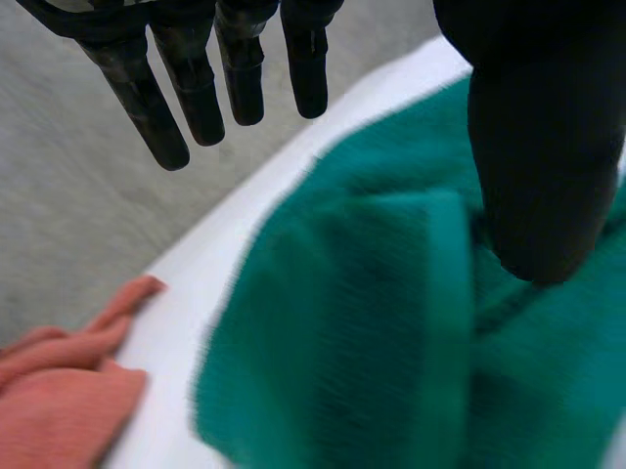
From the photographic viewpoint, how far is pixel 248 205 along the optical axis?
0.60 m

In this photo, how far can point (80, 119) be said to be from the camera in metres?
0.61

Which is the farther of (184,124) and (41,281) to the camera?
(184,124)

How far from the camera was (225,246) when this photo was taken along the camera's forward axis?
50.2 centimetres

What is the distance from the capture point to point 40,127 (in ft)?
1.90

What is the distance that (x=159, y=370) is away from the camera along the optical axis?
334 mm

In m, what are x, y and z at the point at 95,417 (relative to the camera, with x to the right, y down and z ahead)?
(-0.157, 0.129, 0.272)

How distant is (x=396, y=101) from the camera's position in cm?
58.0

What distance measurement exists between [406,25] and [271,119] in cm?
52.9

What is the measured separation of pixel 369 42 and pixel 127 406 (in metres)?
0.96

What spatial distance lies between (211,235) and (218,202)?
6.96 inches

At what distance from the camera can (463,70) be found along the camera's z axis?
51.4cm

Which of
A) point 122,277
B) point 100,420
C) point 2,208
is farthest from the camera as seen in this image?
point 122,277

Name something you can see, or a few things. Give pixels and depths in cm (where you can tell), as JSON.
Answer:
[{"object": "orange cloth", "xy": [50, 402], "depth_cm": 27.8}, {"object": "towel", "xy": [391, 322]}]

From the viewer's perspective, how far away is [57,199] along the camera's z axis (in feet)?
1.94

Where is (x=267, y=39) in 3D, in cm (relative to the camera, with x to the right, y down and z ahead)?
(-9.7, -41.5, 79.8)

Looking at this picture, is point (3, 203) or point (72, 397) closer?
point (72, 397)

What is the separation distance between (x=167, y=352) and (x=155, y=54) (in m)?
0.55
